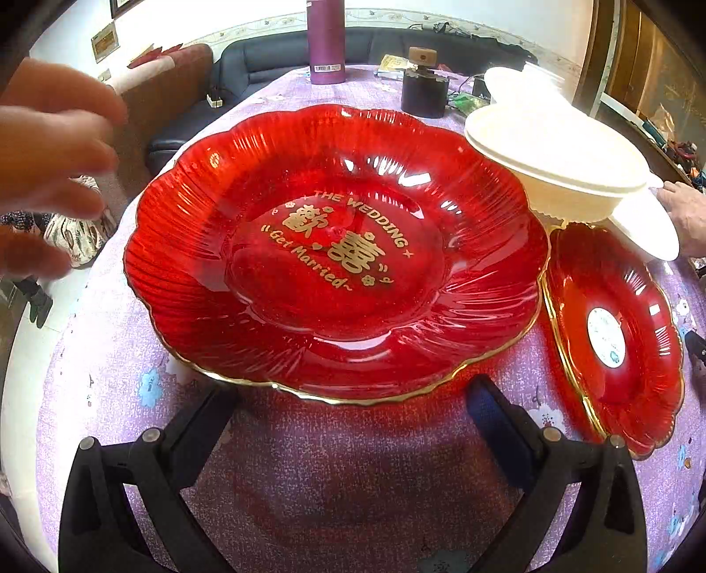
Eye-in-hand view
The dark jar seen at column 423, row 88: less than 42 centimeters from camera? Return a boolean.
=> true
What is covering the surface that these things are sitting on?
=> A purple patterned tablecloth
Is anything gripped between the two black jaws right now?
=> No, nothing appears gripped
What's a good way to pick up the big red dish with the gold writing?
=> Grip it gently by its gold-edged rim and keep it level.
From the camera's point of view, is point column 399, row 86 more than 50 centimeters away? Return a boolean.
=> false
